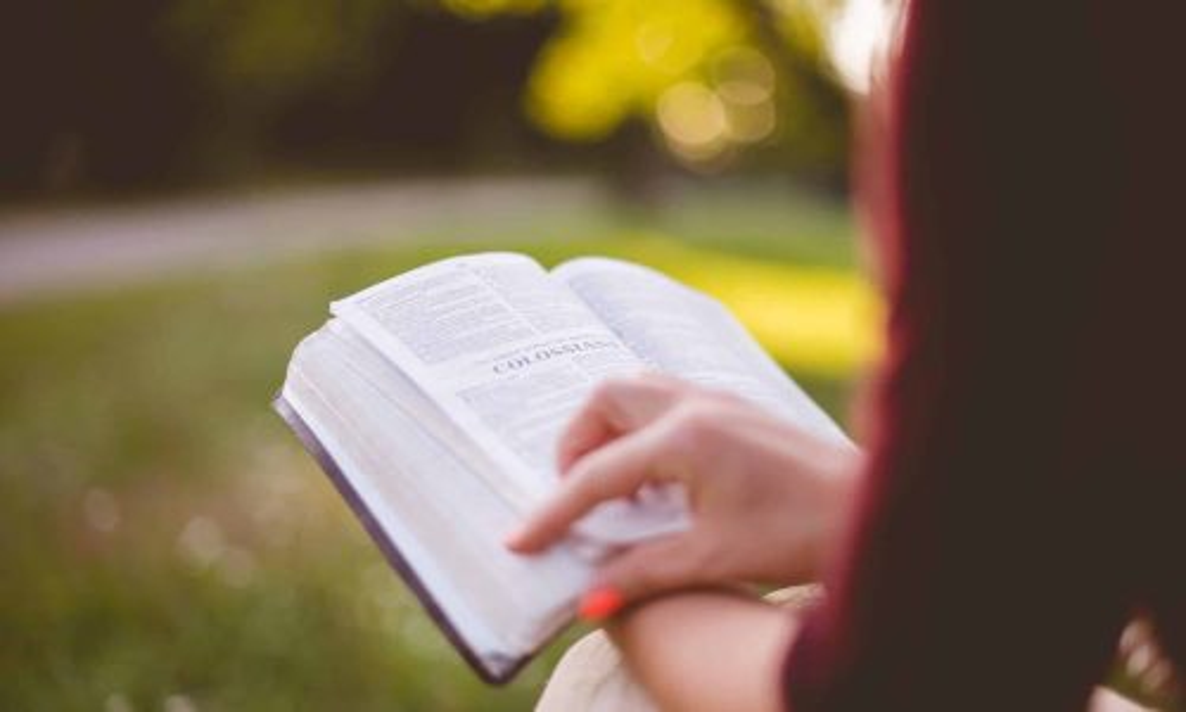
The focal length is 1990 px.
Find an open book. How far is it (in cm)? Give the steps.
Position in the image: (499, 416)
Opposite edges: (347, 497), (731, 316)
Size in pixels = √((731 − 347)² + (497 − 316)²) = 425 px
True size ≈ 20.0 cm
Depth = focal length × true size ÷ size in pixels = 1990 × 20.0 ÷ 425 = 93.6 cm
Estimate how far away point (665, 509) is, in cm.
86.2
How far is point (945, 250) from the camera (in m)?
0.702
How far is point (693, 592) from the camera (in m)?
0.813
